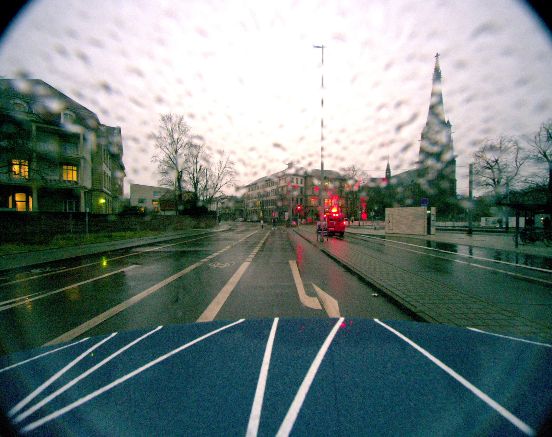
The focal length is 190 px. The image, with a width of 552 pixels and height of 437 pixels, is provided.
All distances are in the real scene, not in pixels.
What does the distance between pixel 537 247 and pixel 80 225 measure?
38.2m

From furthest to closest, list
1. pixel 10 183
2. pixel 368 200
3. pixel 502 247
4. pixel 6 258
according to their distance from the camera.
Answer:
pixel 368 200 → pixel 10 183 → pixel 502 247 → pixel 6 258

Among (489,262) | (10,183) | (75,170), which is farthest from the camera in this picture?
(75,170)

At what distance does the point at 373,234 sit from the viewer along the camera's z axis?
19945 mm

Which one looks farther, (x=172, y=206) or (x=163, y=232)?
(x=172, y=206)

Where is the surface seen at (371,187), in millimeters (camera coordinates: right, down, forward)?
(32745, -11470, 66849)

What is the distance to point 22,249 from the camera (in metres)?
10.2

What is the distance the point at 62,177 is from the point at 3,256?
29.7m

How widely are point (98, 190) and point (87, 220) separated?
44.0 ft

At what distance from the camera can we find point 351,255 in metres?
8.05

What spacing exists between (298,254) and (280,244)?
12.8 ft

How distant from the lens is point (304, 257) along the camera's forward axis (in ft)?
28.0

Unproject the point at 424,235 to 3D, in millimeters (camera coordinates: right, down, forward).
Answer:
(13941, 1386, 18378)

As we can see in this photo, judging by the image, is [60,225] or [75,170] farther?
[75,170]

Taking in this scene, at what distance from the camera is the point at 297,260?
7.95 m

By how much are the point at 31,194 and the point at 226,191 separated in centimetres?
2685

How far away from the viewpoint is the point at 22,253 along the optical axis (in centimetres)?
921

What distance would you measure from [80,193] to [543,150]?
8272 cm

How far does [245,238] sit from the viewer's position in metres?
17.7

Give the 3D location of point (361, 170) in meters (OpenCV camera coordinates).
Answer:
(29.42, -17.54, 67.91)

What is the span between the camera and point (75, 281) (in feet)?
18.7

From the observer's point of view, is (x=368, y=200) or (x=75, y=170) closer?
(x=75, y=170)

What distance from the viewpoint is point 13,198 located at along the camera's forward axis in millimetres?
27216
